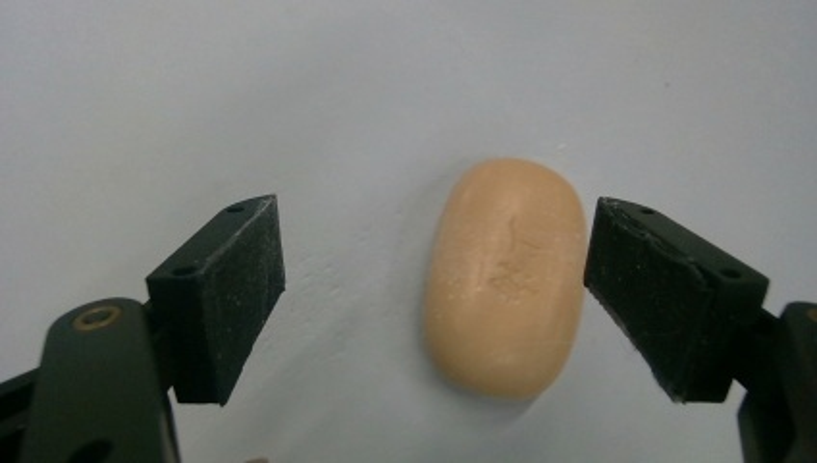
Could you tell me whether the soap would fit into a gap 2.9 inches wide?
yes

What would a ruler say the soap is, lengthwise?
about 3.6 inches

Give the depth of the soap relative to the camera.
about 5.9 inches

